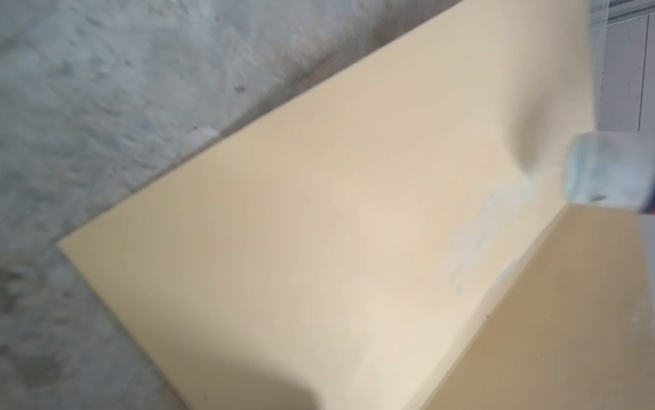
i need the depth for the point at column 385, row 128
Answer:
The depth is 100 mm.
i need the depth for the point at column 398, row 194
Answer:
The depth is 103 mm.
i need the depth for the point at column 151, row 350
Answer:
The depth is 62 mm.
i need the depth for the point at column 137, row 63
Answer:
The depth is 62 mm.
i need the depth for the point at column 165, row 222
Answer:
The depth is 64 mm.
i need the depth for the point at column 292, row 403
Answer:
The depth is 86 mm.
